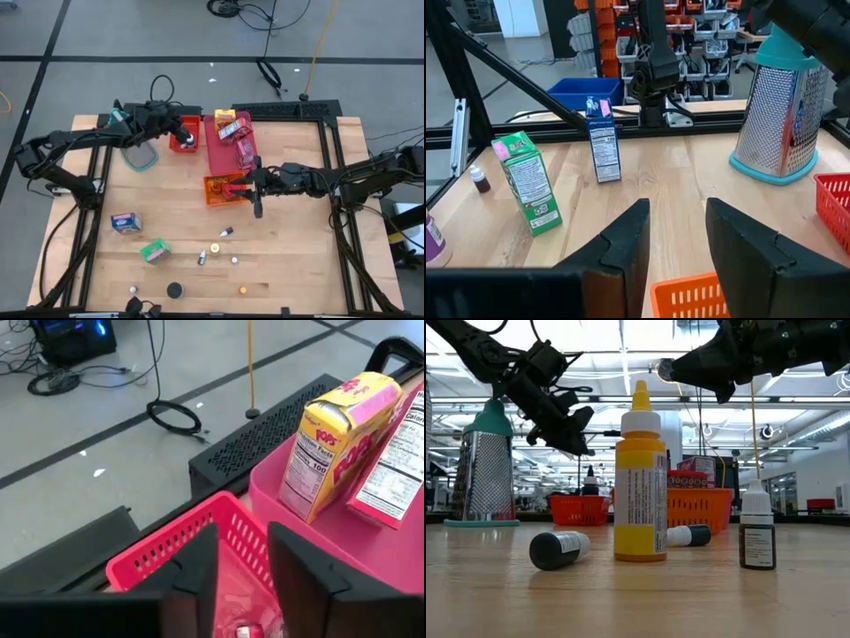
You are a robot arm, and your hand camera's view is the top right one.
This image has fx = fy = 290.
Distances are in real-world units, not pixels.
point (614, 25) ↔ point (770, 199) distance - 2.36 meters
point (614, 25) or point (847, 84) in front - point (847, 84)
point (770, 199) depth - 0.42 meters
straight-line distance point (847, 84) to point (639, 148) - 0.38 meters
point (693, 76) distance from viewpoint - 2.08 meters
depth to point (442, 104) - 2.94 meters
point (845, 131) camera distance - 0.54 meters
